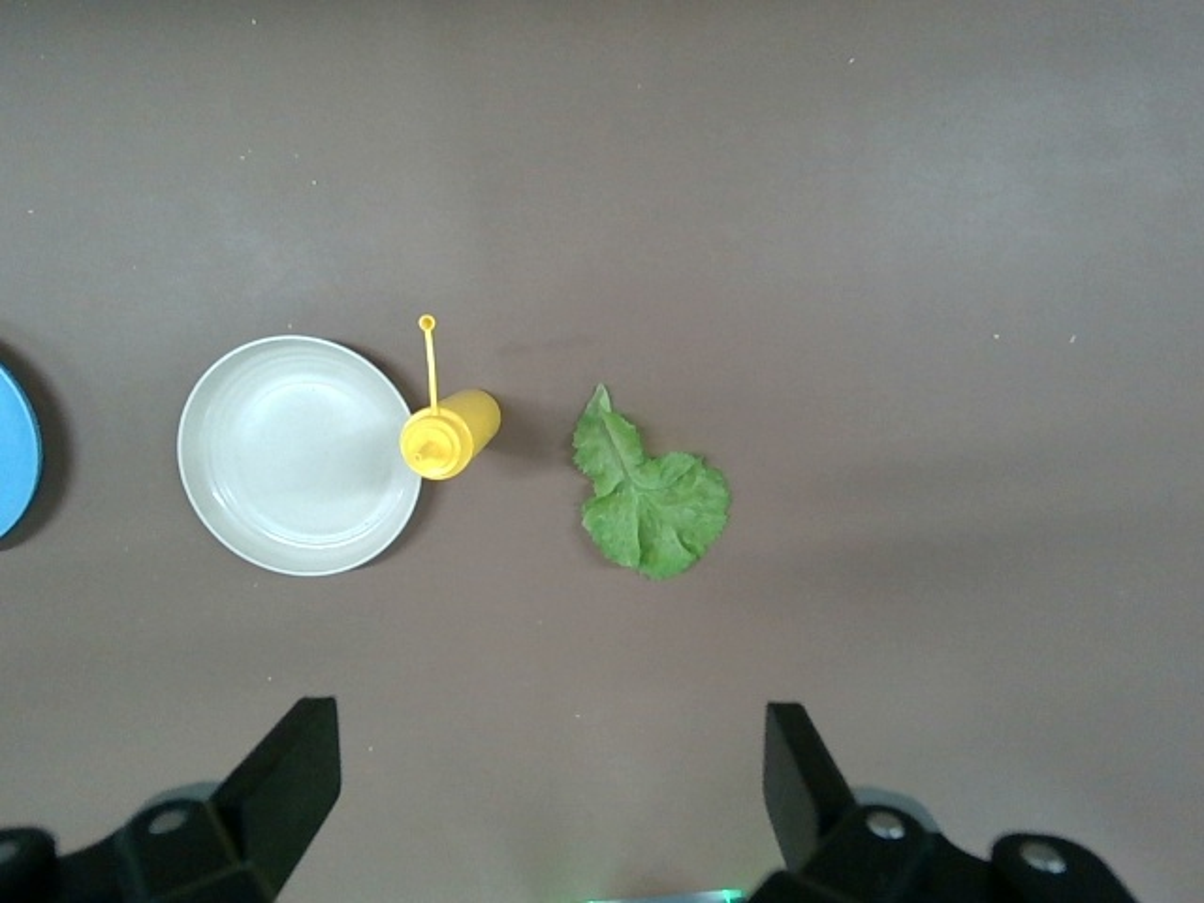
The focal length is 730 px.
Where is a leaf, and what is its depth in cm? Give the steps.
Location: (653, 516)
Opposite edges: (574, 448), (707, 546)
Size in pixels = sqrt((707 - 574)^2 + (546 - 448)^2) = 165 px
Physical size: about 14.1 cm
Distance = focal length * physical size / size in pixels = 730 * 14.1 / 165 = 62.4 cm
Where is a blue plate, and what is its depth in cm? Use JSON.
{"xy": [19, 424], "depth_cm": 58.7}
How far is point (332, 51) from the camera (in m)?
0.552
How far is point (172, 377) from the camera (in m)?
0.597
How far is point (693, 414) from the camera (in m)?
0.606
